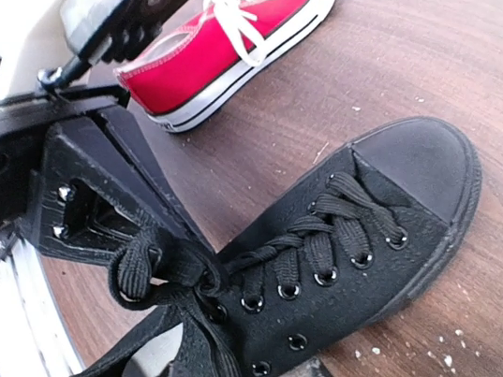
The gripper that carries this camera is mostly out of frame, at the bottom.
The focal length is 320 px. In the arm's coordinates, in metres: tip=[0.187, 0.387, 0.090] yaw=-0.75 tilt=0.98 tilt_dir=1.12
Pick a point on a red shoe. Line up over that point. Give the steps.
Red shoe: at (187, 75)
Where the gripper would land: (282, 370)
Gap right in the image ≈ -0.056 m
Gap up in the image ≈ 0.205 m
Image right, in the arm's axes = (cos(yaw), sin(yaw)) = (cos(-0.75), sin(-0.75)) = (0.732, -0.682)
Image up, in the arm's axes = (-sin(yaw), cos(yaw)) = (0.682, 0.732)
Move = gap right × image right + gap up × image up = -0.056 × (0.732, -0.682) + 0.205 × (0.682, 0.732) = (0.099, 0.188) m
Target = tip + move = (0.187, 0.387) + (0.099, 0.188) = (0.286, 0.575) m
Length of the move = √(0.099² + 0.188²) = 0.212 m
Already lined up (within 0.02 m)? 0.212 ≥ 0.02, so no
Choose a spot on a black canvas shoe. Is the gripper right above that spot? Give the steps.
Black canvas shoe: at (362, 235)
Where the gripper would land: (282, 370)
Gap right in the image ≈ 0.042 m
Gap up in the image ≈ 0.054 m
Image right, in the arm's axes = (cos(yaw), sin(yaw)) = (cos(-0.75), sin(-0.75)) = (0.732, -0.682)
Image up, in the arm's axes = (-sin(yaw), cos(yaw)) = (0.682, 0.732)
Move = gap right × image right + gap up × image up = 0.042 × (0.732, -0.682) + 0.054 × (0.682, 0.732) = (0.068, 0.011) m
Target = tip + move = (0.187, 0.387) + (0.068, 0.011) = (0.255, 0.398) m
Length of the move = √(0.068² + 0.011²) = 0.069 m
Lined up (within 0.02 m)? 0.069 ≥ 0.02, so no
